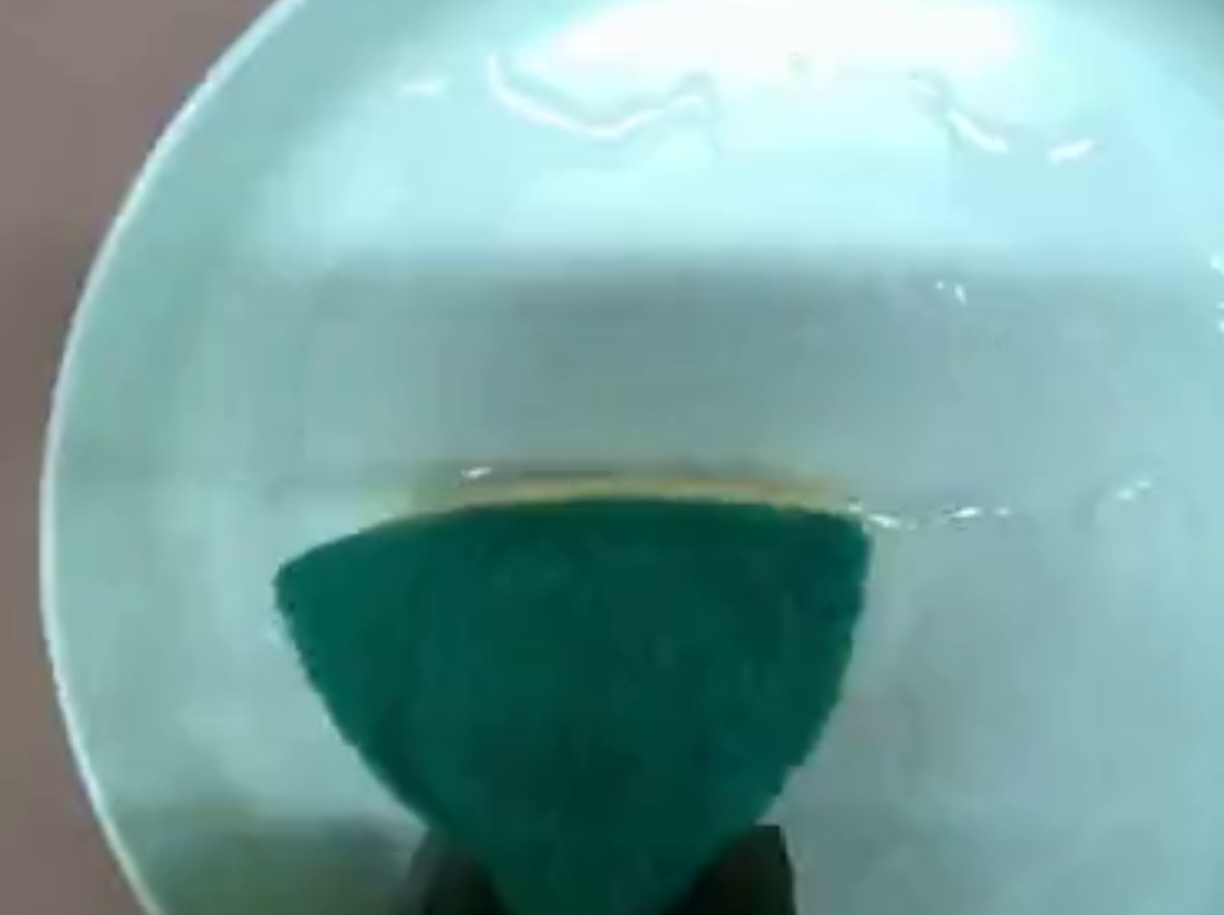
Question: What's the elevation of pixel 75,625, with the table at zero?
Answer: About 1.8 cm.

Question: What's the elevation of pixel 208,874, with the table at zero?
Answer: About 1.5 cm.

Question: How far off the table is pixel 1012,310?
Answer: About 0.0 cm.

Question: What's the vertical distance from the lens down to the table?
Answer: About 16.4 cm.

